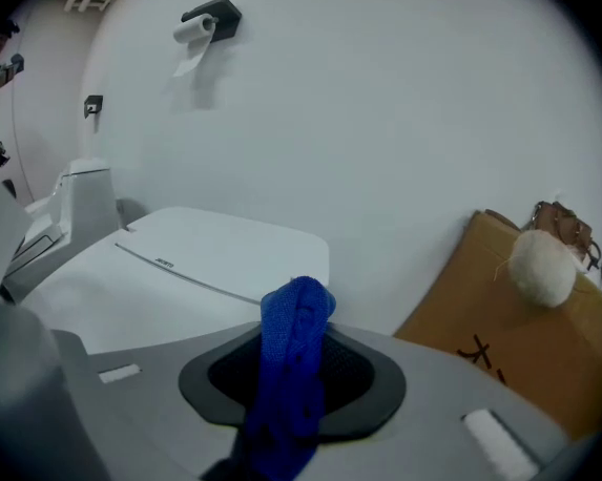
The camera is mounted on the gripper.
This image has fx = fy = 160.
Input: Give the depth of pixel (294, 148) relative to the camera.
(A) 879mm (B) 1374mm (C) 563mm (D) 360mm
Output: D
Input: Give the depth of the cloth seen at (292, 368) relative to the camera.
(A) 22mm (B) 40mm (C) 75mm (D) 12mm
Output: C
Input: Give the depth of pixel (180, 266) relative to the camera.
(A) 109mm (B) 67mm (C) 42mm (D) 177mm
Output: D
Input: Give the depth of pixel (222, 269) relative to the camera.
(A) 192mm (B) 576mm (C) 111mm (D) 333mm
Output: A
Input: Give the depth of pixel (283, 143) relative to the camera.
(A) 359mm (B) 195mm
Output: A
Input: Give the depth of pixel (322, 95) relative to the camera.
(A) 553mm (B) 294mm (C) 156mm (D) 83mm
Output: B
